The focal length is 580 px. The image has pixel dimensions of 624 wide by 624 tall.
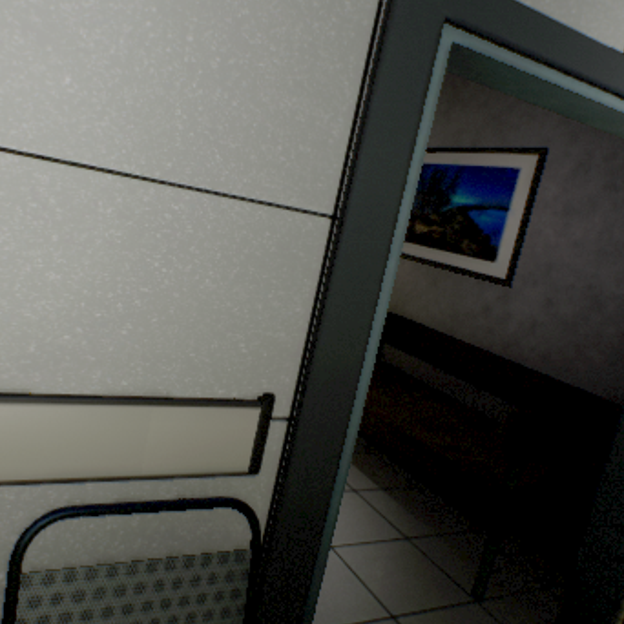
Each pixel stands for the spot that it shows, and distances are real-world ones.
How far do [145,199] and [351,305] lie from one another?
540 mm

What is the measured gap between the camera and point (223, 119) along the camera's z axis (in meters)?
1.14

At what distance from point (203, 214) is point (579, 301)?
2.96 metres

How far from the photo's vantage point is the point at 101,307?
1.11m

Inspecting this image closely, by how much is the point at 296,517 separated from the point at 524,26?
1.31 m

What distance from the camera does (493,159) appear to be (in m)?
4.16

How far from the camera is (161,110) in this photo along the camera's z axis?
1.08 metres

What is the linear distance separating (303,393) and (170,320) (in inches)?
14.9

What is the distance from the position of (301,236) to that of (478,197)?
10.6 ft

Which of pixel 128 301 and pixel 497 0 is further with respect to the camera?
pixel 497 0

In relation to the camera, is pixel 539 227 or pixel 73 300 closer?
pixel 73 300

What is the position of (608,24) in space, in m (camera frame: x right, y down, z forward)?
(0.78, -0.77, 1.61)

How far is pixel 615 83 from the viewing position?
64.8 inches

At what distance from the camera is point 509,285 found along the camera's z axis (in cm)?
396

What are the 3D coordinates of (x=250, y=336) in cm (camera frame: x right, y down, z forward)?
(-14, 5, 130)

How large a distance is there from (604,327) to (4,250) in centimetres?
325

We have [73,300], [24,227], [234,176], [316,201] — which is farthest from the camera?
[316,201]

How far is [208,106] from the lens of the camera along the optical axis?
112 cm

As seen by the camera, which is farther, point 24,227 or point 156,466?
point 156,466

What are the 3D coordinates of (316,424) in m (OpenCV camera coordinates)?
(0.00, 0.27, 1.43)

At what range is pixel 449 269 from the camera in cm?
439

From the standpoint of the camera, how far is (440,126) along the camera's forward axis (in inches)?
183

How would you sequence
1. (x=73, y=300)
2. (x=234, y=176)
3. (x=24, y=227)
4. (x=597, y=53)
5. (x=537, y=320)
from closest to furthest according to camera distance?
(x=24, y=227)
(x=73, y=300)
(x=234, y=176)
(x=597, y=53)
(x=537, y=320)
